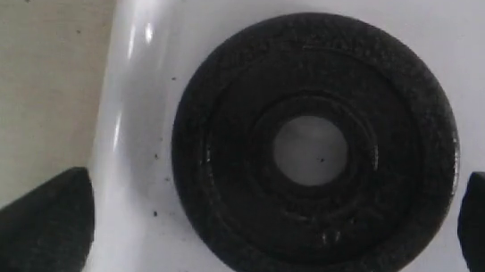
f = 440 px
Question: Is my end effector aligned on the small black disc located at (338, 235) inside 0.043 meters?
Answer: Yes

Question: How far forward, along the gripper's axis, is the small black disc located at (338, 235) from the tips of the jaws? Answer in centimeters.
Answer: About 1.0 centimeters

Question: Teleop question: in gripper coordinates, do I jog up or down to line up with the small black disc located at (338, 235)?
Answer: Down

